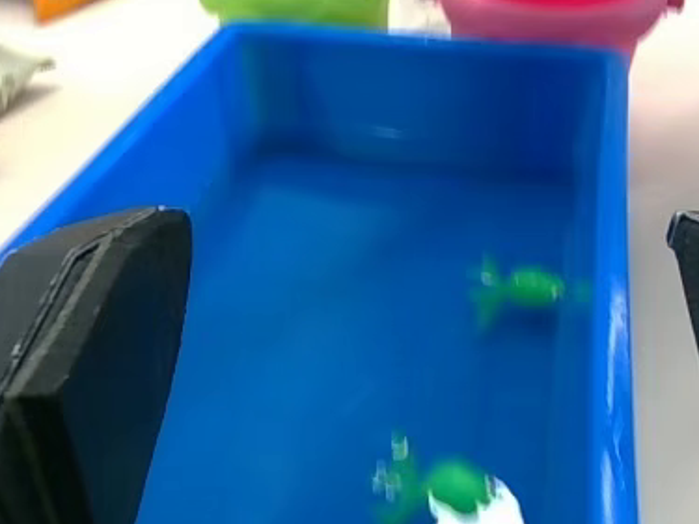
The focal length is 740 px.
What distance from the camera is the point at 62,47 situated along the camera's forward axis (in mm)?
564

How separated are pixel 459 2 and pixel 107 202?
198mm

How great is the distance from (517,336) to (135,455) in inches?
8.66

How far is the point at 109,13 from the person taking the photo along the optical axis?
2.018 feet

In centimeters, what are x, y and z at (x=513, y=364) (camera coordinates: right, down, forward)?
(6.0, 3.7, 26.7)

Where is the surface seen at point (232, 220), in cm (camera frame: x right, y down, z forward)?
(-5.7, -2.0, 35.8)

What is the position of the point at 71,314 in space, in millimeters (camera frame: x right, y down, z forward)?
(-24, 5, 65)

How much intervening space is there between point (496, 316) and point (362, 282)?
0.059 metres

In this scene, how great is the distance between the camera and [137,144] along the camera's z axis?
29.2 centimetres

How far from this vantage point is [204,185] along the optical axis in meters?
0.357

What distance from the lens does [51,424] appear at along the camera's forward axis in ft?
0.197

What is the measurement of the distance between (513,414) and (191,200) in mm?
181

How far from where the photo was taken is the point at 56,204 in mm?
252

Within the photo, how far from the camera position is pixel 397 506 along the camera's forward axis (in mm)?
223

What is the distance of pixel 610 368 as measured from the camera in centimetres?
18.6

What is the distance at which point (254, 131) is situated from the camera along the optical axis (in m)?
0.385

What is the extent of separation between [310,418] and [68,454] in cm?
19.8

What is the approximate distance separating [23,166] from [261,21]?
0.169 meters
